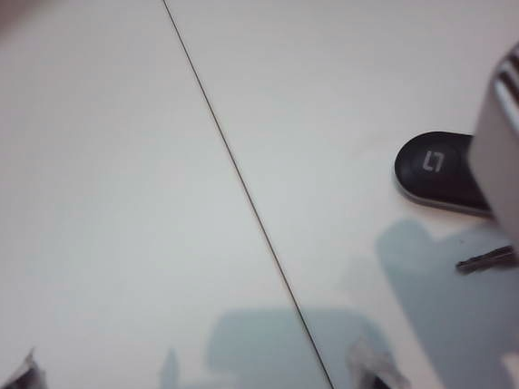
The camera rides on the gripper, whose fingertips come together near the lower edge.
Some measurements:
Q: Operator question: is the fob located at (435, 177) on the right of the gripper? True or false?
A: True
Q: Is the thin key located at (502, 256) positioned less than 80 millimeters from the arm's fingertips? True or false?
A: False
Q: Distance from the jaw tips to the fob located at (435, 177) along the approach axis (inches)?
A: 4.3 inches
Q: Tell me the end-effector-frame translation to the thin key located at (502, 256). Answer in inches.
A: Right: 4.8 inches, then down: 0.8 inches, then forward: 3.3 inches
